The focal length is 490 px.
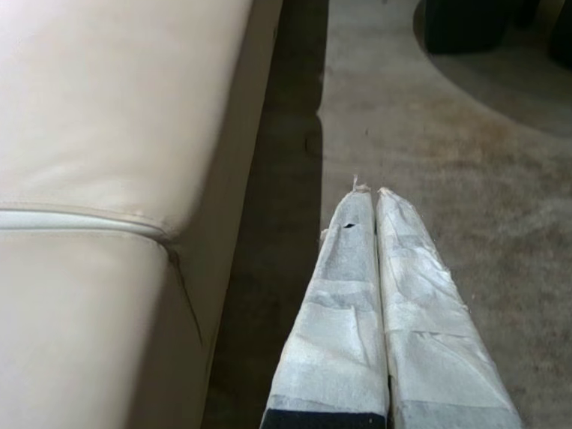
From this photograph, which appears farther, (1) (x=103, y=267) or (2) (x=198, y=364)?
(2) (x=198, y=364)

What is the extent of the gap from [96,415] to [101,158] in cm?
24.3

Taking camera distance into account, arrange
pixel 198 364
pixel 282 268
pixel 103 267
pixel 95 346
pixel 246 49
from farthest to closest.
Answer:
pixel 282 268
pixel 246 49
pixel 198 364
pixel 103 267
pixel 95 346

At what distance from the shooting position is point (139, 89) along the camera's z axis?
0.539 m

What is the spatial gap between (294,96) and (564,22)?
76.1 centimetres

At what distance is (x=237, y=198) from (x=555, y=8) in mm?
1404

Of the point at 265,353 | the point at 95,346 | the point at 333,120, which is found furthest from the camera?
the point at 333,120

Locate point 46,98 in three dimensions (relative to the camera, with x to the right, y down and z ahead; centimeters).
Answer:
(-24.6, -11.9, 52.6)

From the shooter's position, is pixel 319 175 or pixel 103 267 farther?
pixel 319 175

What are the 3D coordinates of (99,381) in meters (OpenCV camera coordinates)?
(-0.120, 0.108, 0.321)

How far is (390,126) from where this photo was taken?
1164 millimetres

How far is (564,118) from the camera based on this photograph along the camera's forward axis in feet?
3.848

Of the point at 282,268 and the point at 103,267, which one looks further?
the point at 282,268

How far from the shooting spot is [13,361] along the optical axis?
0.327m

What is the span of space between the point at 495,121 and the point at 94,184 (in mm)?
1019

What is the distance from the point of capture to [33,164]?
462 mm

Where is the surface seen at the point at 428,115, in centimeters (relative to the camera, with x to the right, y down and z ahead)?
(35.4, -24.3, 118.9)

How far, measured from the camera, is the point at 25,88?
1.766 feet

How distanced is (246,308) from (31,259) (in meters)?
0.486

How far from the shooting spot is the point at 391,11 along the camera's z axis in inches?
61.27

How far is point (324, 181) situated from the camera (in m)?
1.042

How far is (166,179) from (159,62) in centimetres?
18.7

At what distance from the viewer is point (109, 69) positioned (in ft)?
1.836
